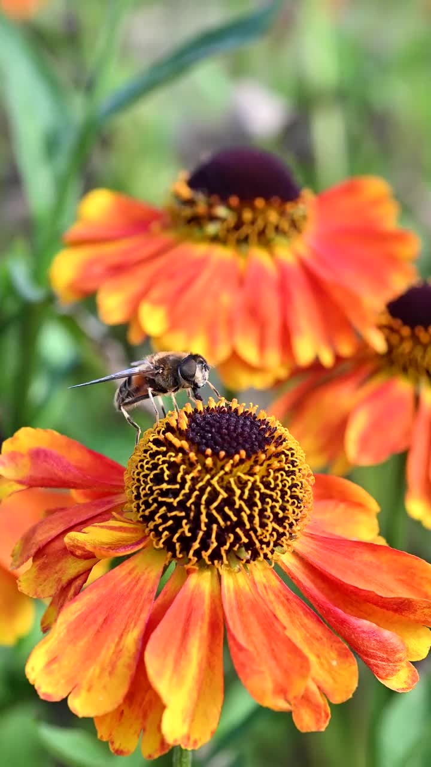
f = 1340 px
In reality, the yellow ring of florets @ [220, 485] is 1.9 centimetres wide.
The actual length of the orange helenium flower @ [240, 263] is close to 5.2 centimetres.
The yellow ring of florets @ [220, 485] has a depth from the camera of 13.2 centimetres.
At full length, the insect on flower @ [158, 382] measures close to 1.6 centimetres.
